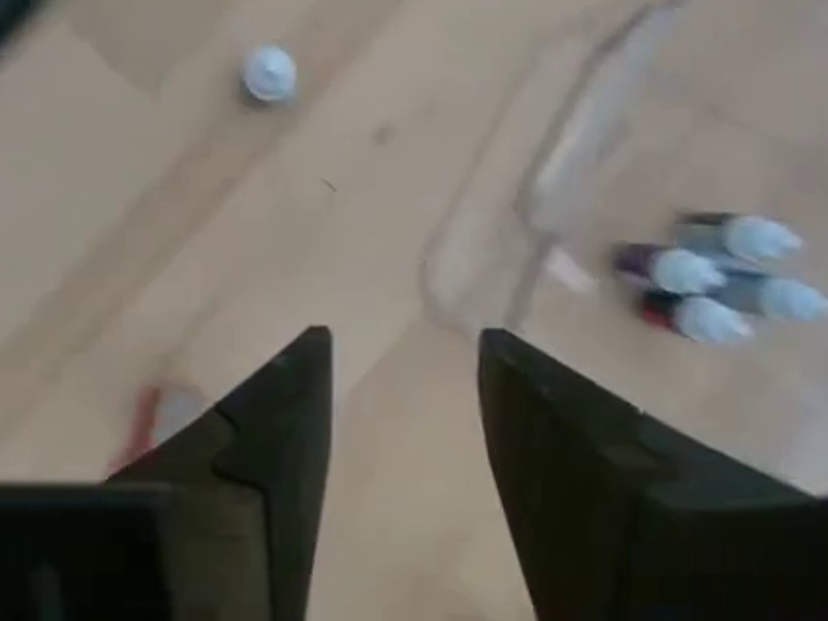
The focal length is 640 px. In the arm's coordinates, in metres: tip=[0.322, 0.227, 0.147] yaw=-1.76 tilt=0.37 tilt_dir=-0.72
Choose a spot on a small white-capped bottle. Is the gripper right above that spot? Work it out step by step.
Small white-capped bottle: at (734, 236)
Where the gripper would land: (297, 294)
Offset right in the picture ≈ 0.181 m
Offset up in the picture ≈ 0.023 m
Picture right, in the arm's axes = (cos(yaw), sin(yaw)) = (cos(-1.76), sin(-1.76)) = (-0.188, -0.982)
Picture up, in the arm's axes = (-sin(yaw), cos(yaw)) = (0.982, -0.188)
Move = offset right × picture right + offset up × picture up = 0.181 × (-0.188, -0.982) + 0.023 × (0.982, -0.188) = (-0.011, -0.182) m
Goal = tip + move = (0.322, 0.227) + (-0.011, -0.182) = (0.311, 0.045) m
Distance to move = √((-0.011)² + (-0.182)²) = 0.182 m
Lined up (within 0.02 m)? 0.182 ≥ 0.02, so no
